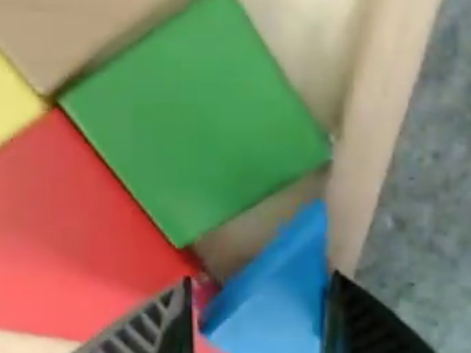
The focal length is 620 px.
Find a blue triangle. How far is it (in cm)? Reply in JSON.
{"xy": [285, 316], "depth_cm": 12.3}
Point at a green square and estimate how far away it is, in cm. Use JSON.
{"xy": [193, 112], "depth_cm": 11.3}
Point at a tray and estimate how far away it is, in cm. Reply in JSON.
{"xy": [396, 85], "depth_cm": 11.6}
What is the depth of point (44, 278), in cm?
12.6
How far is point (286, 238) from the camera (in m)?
0.122
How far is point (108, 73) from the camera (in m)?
0.109
